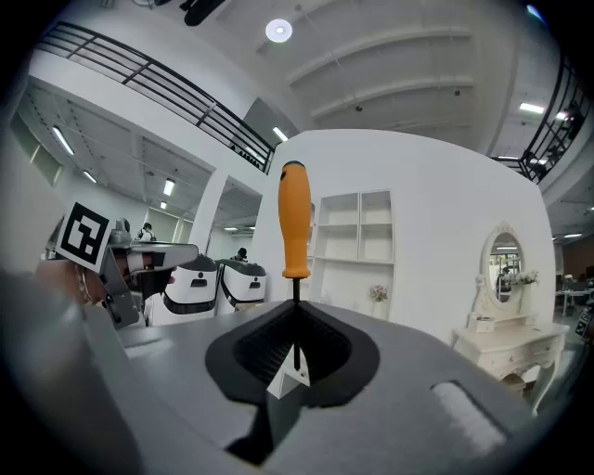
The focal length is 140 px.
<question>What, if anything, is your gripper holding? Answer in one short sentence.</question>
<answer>My gripper is holding a screwdriver upright by its shaft.</answer>
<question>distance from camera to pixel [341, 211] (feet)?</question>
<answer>4.9 feet.</answer>
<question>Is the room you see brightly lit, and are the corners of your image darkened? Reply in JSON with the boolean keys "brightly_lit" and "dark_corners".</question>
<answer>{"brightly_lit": true, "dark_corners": true}</answer>
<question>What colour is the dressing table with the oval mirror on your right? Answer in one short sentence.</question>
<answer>The dressing table is white or cream.</answer>
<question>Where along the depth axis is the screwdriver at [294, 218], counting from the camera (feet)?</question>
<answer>0.4 feet.</answer>
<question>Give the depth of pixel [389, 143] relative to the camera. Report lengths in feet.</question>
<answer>4.3 feet.</answer>
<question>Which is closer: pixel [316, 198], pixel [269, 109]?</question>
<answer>Pixel [316, 198].</answer>
